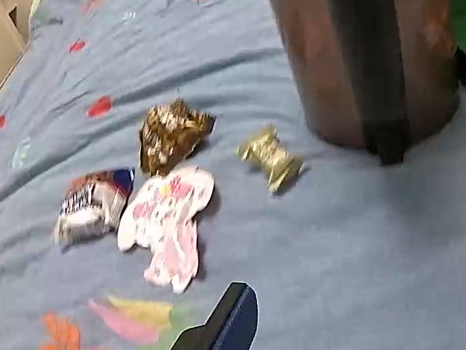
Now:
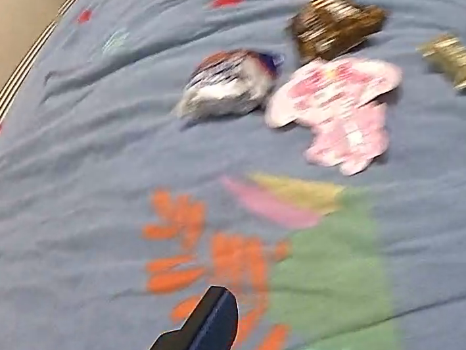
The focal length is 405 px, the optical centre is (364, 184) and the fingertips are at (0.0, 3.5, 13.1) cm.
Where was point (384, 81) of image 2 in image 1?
[203, 194]
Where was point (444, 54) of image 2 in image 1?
[258, 154]
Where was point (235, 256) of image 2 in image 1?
out of view
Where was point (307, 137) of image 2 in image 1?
[147, 257]
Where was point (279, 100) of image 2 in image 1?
[125, 222]
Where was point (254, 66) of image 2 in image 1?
[105, 190]
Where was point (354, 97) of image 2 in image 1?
[180, 214]
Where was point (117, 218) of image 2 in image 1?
[25, 336]
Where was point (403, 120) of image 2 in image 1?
[220, 231]
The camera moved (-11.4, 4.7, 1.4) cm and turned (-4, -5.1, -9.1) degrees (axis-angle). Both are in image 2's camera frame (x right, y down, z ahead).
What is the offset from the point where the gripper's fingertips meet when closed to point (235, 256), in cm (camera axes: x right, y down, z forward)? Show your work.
In image 1: out of view, so can't triangulate
Depth ≈ 25.4 cm
Right of the camera ≈ -8.5 cm
Down from the camera ≈ 4.7 cm
From the fingertips = (right, down, depth) − fingertips = (-8.5, 4.7, 25.4) − (0.0, 3.5, 13.1) = (-8.5, 1.2, 12.3) cm
Between the fingers? no
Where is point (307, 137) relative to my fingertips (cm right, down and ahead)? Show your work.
In image 1: (147, 257)
Lens distortion: too large to triangulate
Depth ≈ 29.8 cm
Right of the camera = (x − centre x) × depth ÷ focal length = (307 − 364) × 29.8 ÷ 405 = -4.2 cm
Down from the camera = (y − centre y) × depth ÷ focal length = (137 − 184) × 29.8 ÷ 405 = -3.5 cm
From the fingertips = (right, down, depth) − fingertips = (-4.2, -3.5, 29.8) − (0.0, 3.5, 13.1) = (-4.2, -7.0, 16.7) cm
Between the fingers? no
